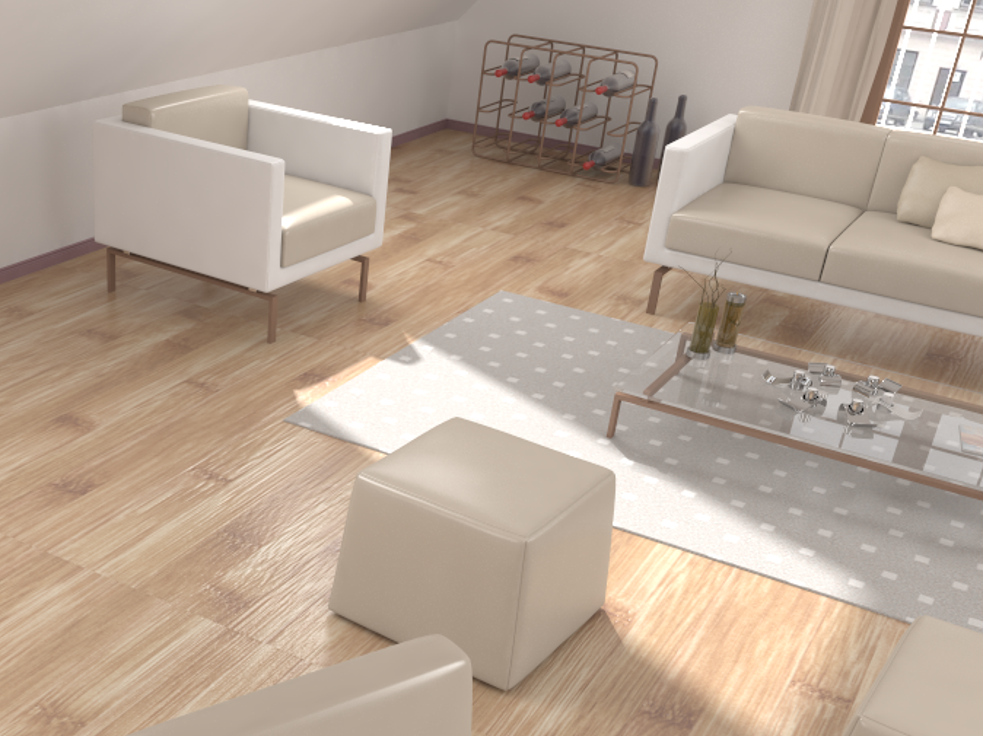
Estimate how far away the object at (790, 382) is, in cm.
398.7
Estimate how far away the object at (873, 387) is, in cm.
398.4
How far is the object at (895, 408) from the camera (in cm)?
384.6
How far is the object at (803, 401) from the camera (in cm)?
384.9
